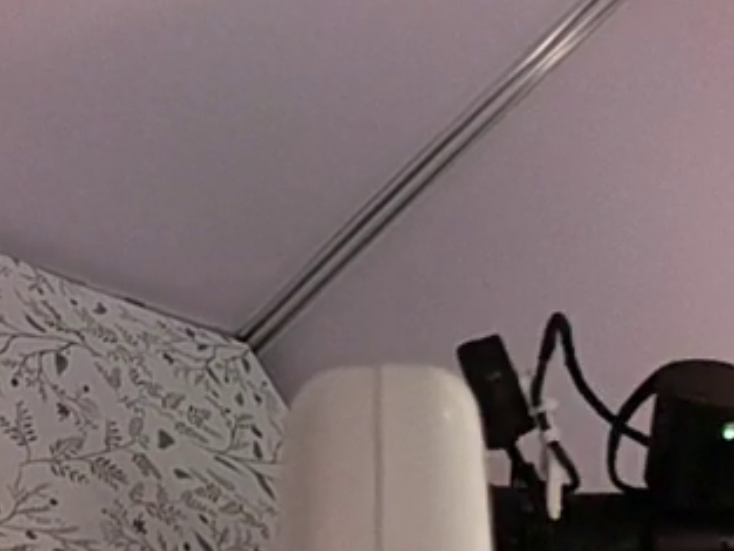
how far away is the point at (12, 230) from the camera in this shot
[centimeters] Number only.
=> 72.1
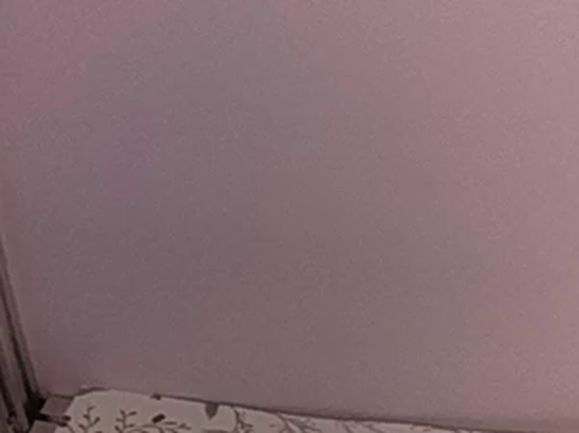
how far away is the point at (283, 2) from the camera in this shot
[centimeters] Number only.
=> 35.7
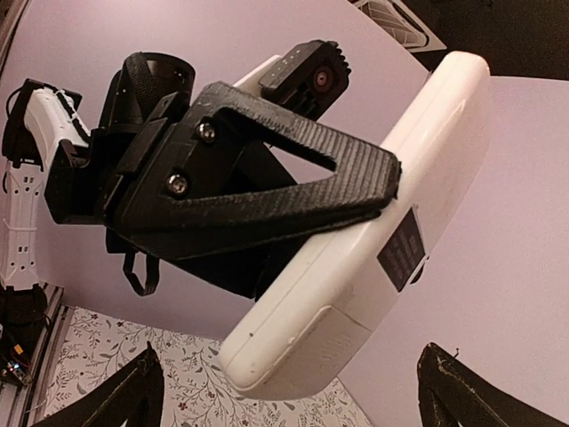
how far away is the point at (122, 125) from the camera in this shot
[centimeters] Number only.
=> 16.8
